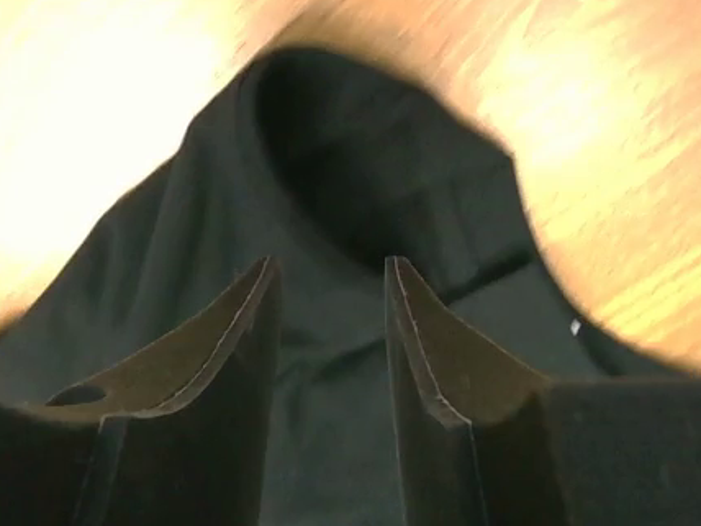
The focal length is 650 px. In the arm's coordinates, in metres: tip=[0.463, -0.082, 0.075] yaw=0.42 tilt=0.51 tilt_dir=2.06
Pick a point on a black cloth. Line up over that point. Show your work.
Black cloth: at (328, 167)
Going straight down, the gripper lands at: (342, 194)
Error right in the picture ~ -0.004 m
Error up in the picture ~ 0.009 m
Picture right, in the arm's axes = (cos(yaw), sin(yaw)) = (cos(0.42), sin(0.42)) = (0.913, 0.408)
Picture up, in the arm's axes = (-sin(yaw), cos(yaw)) = (-0.408, 0.913)
Move = error right * picture right + error up * picture up = -0.004 * (0.913, 0.408) + 0.009 * (-0.408, 0.913) = (-0.007, 0.007) m
Goal = tip + move = (0.463, -0.082) + (-0.007, 0.007) = (0.456, -0.075) m
Length of the move = sqrt((-0.007)**2 + 0.007**2) = 0.010 m
Lined up already (within 0.02 m)? 0.010 < 0.02, so yes
